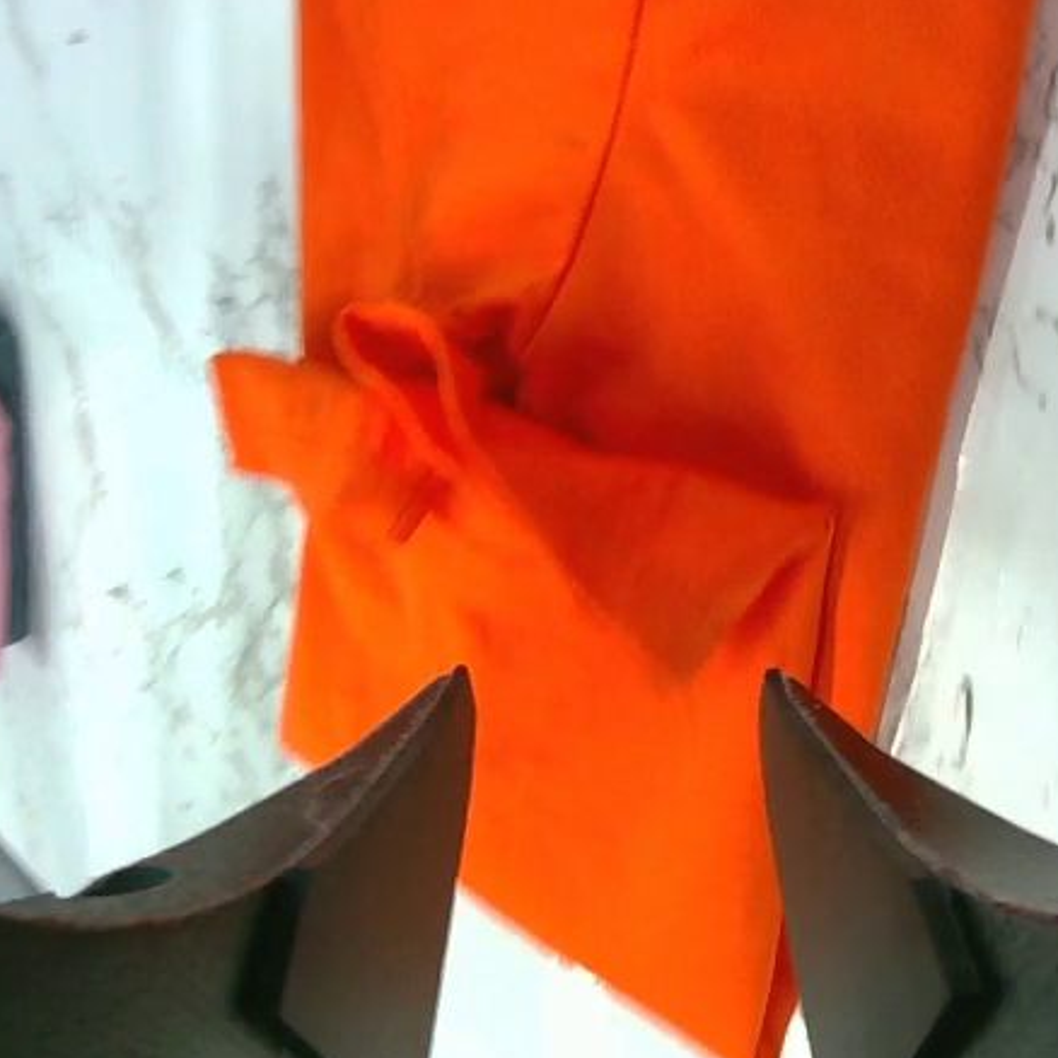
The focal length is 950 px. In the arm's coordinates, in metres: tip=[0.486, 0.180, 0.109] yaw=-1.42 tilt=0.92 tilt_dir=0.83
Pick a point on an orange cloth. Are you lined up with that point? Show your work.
Orange cloth: at (643, 247)
Where the gripper would land, going straight down: (811, 621)
Offset right in the image ≈ -0.044 m
Offset up in the image ≈ 0.078 m
Image right, in the arm's axes = (cos(yaw), sin(yaw)) = (cos(-1.42), sin(-1.42)) = (0.150, -0.989)
Image up, in the arm's axes = (-sin(yaw), cos(yaw)) = (0.989, 0.150)
Move = offset right * image right + offset up * image up = -0.044 * (0.150, -0.989) + 0.078 * (0.989, 0.150) = (0.071, 0.055) m
New position = tip + move = (0.486, 0.180) + (0.071, 0.055) = (0.557, 0.235) m
Distance to move = sqrt(0.071^2 + 0.055^2) = 0.090 m
Lined up (within 0.02 m)? 0.090 >= 0.02, so no
